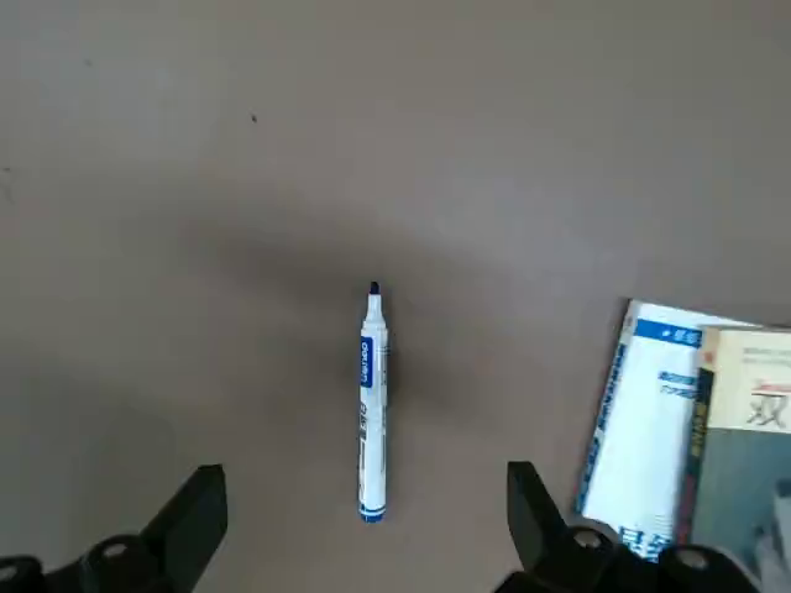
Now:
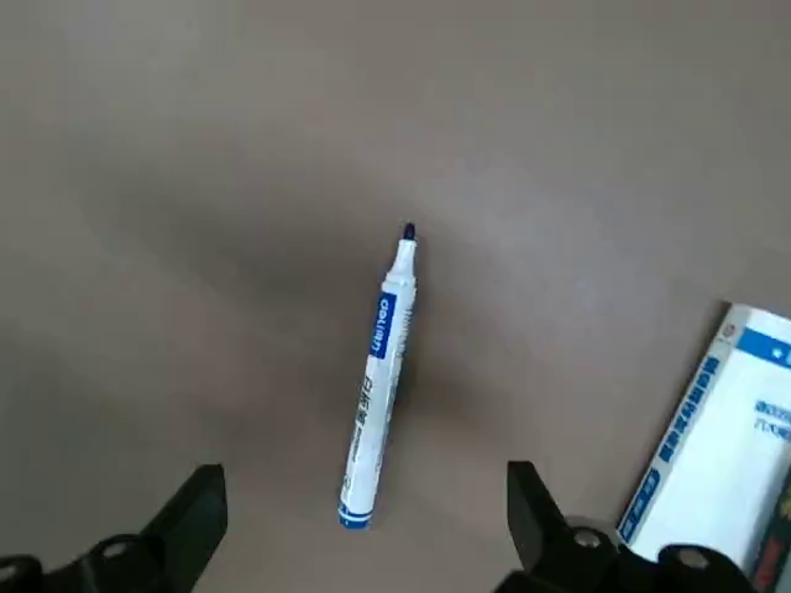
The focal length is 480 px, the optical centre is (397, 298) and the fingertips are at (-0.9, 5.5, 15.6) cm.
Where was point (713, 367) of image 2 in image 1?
[622, 351]
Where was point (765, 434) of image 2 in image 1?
[670, 396]
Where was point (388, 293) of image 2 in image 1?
[366, 337]
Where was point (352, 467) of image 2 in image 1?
[363, 474]
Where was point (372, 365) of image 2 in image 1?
[364, 393]
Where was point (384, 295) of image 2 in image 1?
[364, 339]
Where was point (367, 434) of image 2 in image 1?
[370, 447]
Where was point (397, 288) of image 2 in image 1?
[372, 333]
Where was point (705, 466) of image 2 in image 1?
[631, 428]
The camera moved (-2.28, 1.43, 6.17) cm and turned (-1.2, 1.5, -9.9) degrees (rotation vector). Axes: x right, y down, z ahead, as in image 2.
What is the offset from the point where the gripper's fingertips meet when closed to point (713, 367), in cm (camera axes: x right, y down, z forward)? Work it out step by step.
Match in image 1: (622, 351)
Lens distortion: small
Without the rotation = (622, 351) rotated by (1.2, -1.5, 9.9) degrees = (595, 377)
Shift in x = 595 - 713 = -118 px
Pixels from centre = 595 - 397 = 198 px
Depth = (focal length * move right - pixels from centre * move ahead) / shift = (480 * (-2.28) - 198 * 6.17) / (-118) = (-1094.4 - 1221.66) / (-118) = -2316.06 / (-118) = 19.6 cm
Right of the camera: about 13.1 cm
Down from the camera: about 2.8 cm
Offset = (right, down, depth) - fingertips = (13.1, 2.8, 19.6) - (-0.9, 5.5, 15.6) = (14.0, -2.7, 4.0) cm
Would the fingertips close on that exact spot? no
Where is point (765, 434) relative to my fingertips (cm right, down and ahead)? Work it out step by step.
Match in image 1: (670, 396)
Lens distortion: small
Without the rotation = (670, 396) rotated by (1.2, -1.5, 9.9) degrees = (633, 428)
Shift in x = 633 - 765 = -132 px
Pixels from centre = 633 - 397 = 236 px
Depth = (focal length * move right - pixels from centre * move ahead) / shift = (480 * (-2.28) - 236 * 6.17) / (-132) = (-1094.4 - 1456.12) / (-132) = -2550.52 / (-132) = 19.3 cm
Right of the camera: about 15.0 cm
Down from the camera: about 5.5 cm
Offset = (right, down, depth) - fingertips = (15.0, 5.5, 19.3) - (-0.9, 5.5, 15.6) = (15.9, 0.0, 3.7) cm
Would the fingertips close on that exact spot? no
